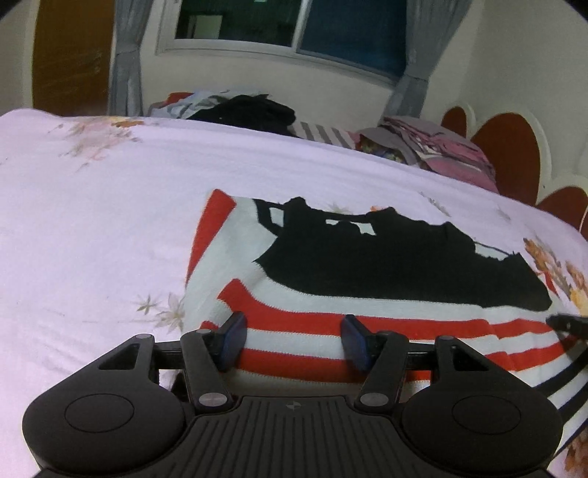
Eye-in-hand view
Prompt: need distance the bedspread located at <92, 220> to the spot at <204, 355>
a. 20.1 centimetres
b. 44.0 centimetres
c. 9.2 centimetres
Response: a

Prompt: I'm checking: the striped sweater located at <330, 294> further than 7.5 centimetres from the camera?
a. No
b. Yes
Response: b

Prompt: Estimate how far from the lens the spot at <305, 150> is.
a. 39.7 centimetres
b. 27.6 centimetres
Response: a

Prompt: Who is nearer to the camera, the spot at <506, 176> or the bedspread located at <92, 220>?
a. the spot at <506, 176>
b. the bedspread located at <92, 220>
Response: b

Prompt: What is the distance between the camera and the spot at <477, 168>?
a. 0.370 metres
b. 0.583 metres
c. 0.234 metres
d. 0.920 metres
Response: d

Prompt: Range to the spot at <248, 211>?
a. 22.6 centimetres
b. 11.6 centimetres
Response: a

